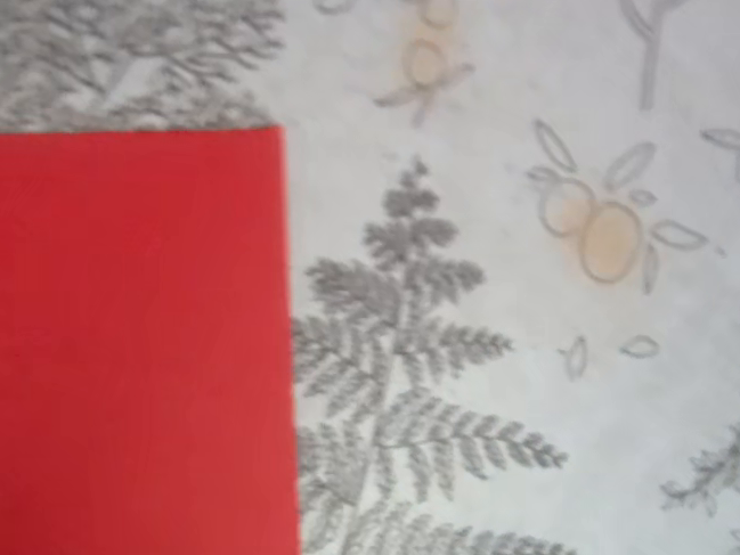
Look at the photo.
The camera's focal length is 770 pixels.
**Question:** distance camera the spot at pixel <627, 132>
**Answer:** 15.0 centimetres

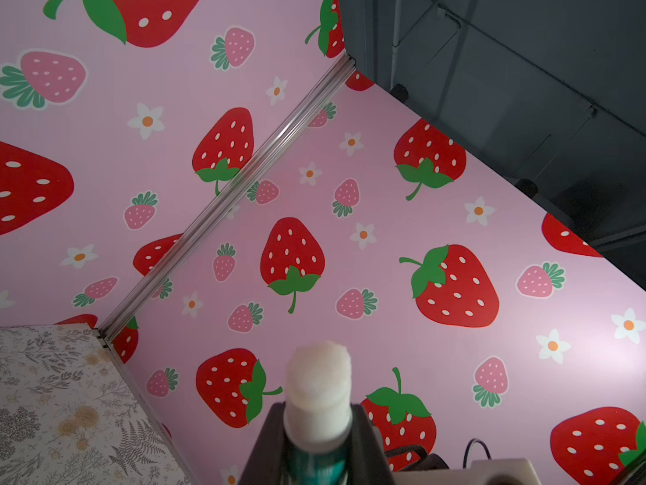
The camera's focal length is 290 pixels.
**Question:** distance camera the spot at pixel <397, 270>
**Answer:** 66.2 centimetres

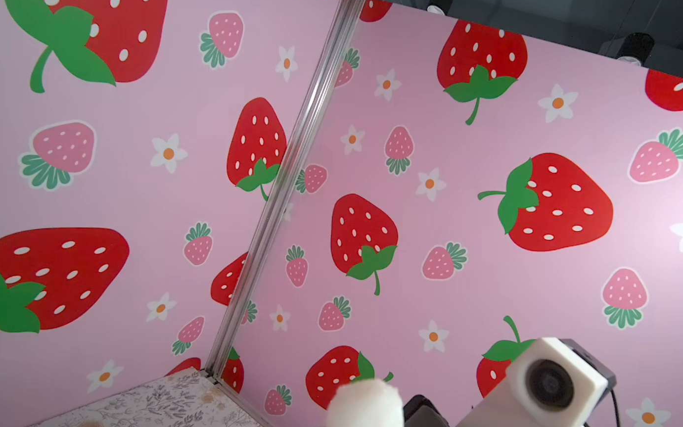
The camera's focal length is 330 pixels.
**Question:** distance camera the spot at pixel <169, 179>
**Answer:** 62.3 centimetres

